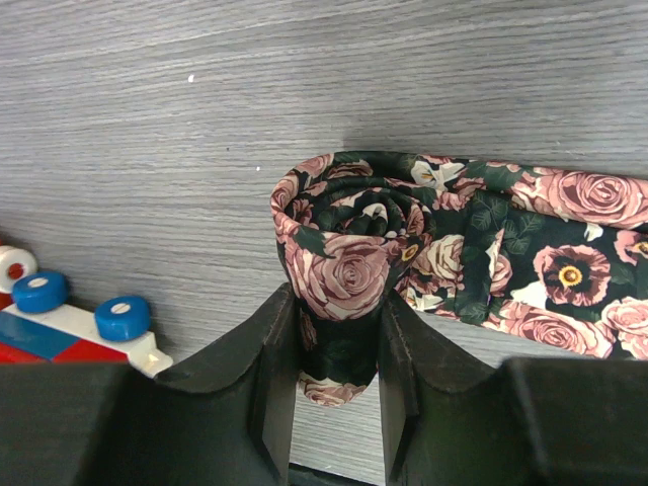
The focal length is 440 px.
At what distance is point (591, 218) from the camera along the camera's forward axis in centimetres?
13.6

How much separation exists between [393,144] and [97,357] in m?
0.183

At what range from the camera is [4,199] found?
266mm

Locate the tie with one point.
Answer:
[623, 254]

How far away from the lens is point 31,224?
264 mm

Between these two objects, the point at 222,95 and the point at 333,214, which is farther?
the point at 222,95

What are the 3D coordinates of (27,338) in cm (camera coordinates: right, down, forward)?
(-15.9, 5.2, 24.1)

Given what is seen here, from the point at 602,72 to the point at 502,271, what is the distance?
0.068 m

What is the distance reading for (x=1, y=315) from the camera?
0.259 meters

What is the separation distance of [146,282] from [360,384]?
160 mm

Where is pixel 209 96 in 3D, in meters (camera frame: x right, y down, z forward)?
(-0.047, -0.060, 0.182)

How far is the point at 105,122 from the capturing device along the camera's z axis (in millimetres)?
210

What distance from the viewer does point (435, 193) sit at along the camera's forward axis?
15.3cm

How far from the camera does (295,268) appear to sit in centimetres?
11.9

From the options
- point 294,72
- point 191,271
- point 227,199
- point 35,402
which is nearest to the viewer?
point 35,402

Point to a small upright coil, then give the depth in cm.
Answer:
[349, 238], 11.1 cm

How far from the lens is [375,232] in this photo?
0.139 m

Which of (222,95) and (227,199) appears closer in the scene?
(222,95)

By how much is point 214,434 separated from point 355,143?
0.125 meters
